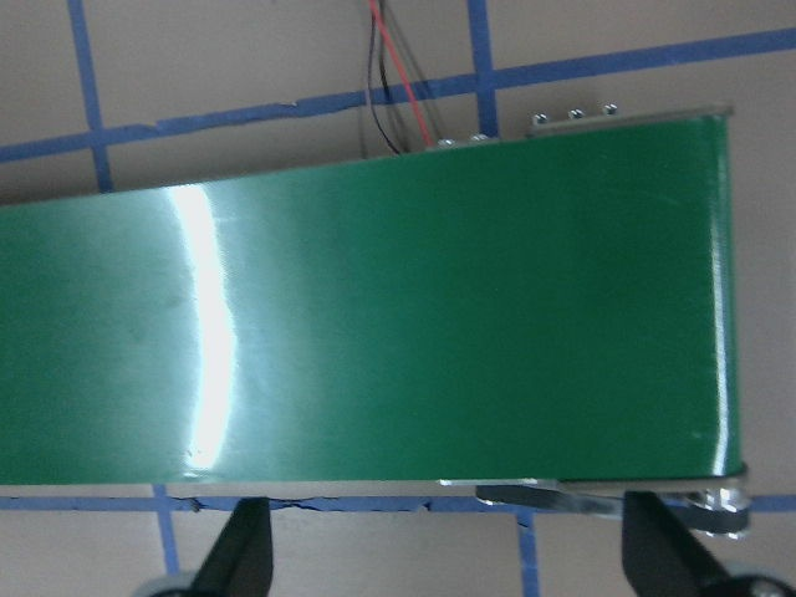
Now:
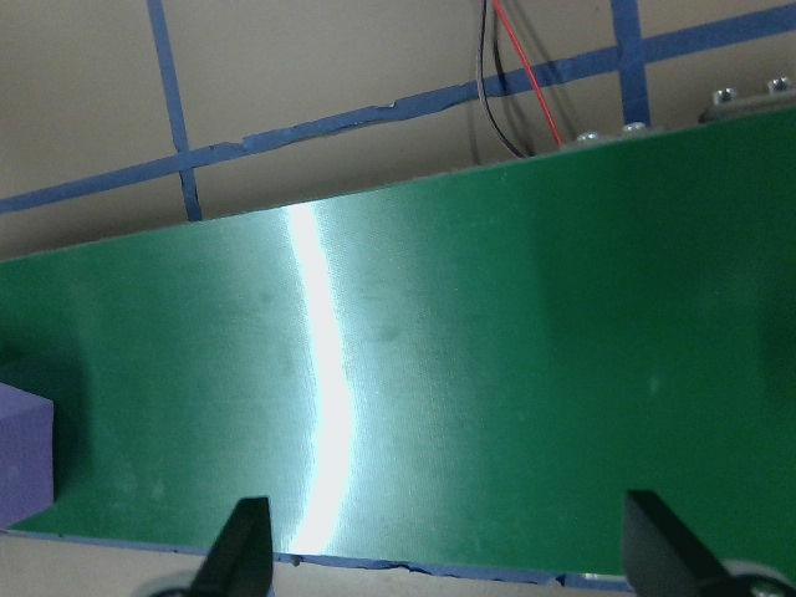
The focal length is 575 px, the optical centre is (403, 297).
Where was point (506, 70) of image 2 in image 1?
[390, 84]
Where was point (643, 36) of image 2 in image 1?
[495, 68]
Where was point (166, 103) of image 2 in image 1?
[84, 83]
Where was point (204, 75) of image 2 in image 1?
[123, 61]
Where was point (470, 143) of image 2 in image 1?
[360, 140]
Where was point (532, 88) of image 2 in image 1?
[410, 101]
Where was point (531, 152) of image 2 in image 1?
[407, 150]
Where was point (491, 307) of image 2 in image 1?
[361, 266]
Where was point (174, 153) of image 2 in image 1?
[87, 130]
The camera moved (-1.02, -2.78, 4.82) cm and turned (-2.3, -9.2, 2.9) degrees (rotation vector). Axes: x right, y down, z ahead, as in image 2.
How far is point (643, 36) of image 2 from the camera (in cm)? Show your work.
In image 1: (495, 68)
Lens distortion: small
Without the rotation = (495, 68) rotated by (2.3, 9.2, -2.9) degrees = (582, 24)
Parallax in x = 582 - 643 = -61 px
Pixels from centre = 582 - 403 = 179 px
Depth = (focal length * move right - pixels from centre * move ahead) / parallax = (575 * (-1.02) - 179 * 4.82) / (-61) = (-586.5 - 862.78) / (-61) = -1449.28 / (-61) = 23.8 cm
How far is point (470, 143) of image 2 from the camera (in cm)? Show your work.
In image 1: (360, 140)
Lens distortion: small
Without the rotation = (360, 140) rotated by (2.3, 9.2, -2.9) degrees = (444, 115)
Parallax in y = 115 - 143 = -28 px
Pixels from centre = 115 - 297 = -182 px
Depth = (focal length * move down - pixels from centre * move ahead) / parallax = (575 * (-2.78) - (-182) * 4.82) / (-28) = (-1598.5 - (-877.24)) / (-28) = -721.26 / (-28) = 25.8 cm
